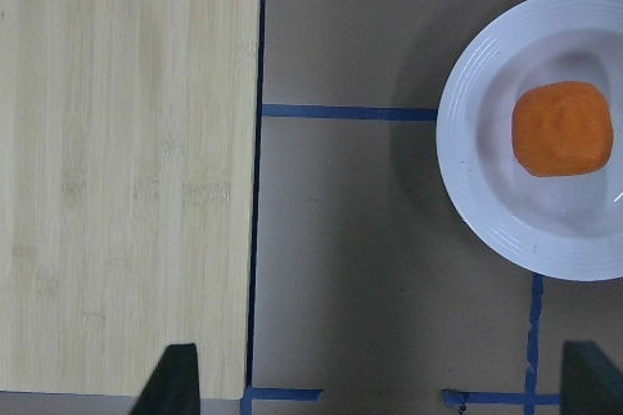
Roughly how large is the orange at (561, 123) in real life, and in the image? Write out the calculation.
Physical span ~ 7.0 cm
Edge pixels: (559, 83), (565, 175)
Apparent span = sqrt((565 - 559)**2 + (175 - 83)**2) = 92 px
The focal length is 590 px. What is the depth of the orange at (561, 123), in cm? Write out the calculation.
Distance from the camera = focal length * physical span / apparent span = 590 * 7.0 / 92 = 44.9 cm
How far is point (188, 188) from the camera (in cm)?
46.9
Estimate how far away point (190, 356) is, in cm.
14.2
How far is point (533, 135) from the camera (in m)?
0.448
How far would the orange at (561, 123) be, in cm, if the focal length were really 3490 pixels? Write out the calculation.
Distance from the camera = focal length * physical span / apparent span = 3490 * 7.0 / 92 = 265.5 cm
